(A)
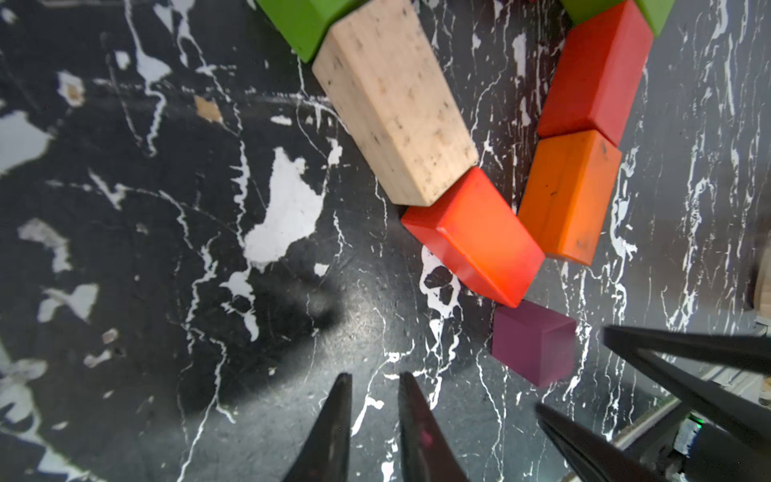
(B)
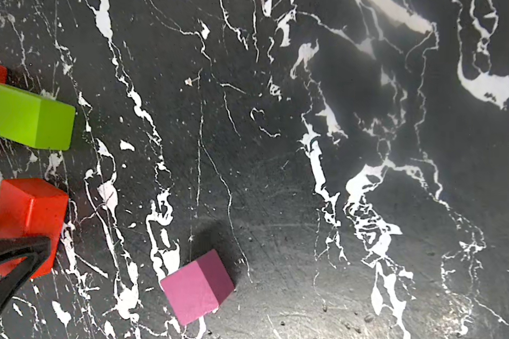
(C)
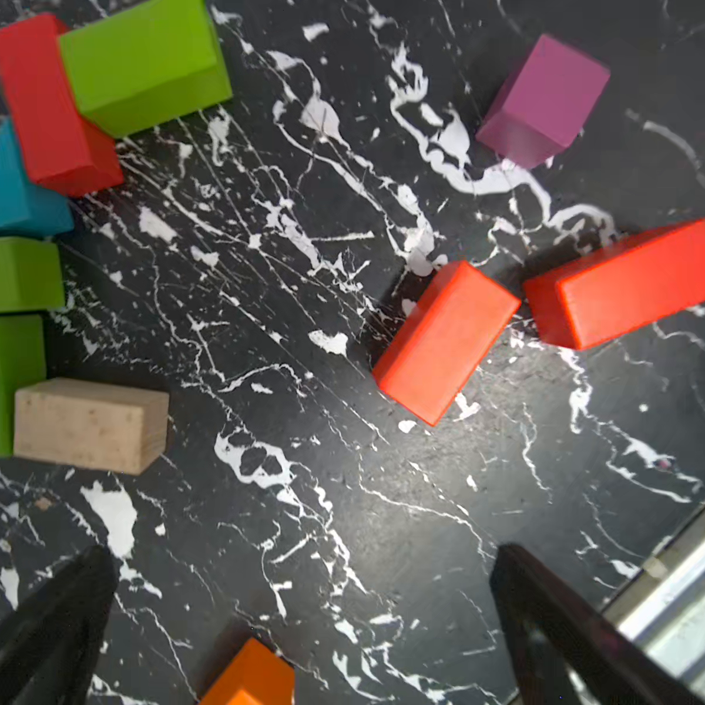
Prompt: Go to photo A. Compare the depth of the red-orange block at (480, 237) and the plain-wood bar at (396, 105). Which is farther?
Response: the red-orange block

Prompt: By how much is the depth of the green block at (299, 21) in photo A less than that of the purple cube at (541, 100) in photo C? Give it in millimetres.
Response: 65 mm

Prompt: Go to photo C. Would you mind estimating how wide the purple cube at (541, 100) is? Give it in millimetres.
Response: 32 mm

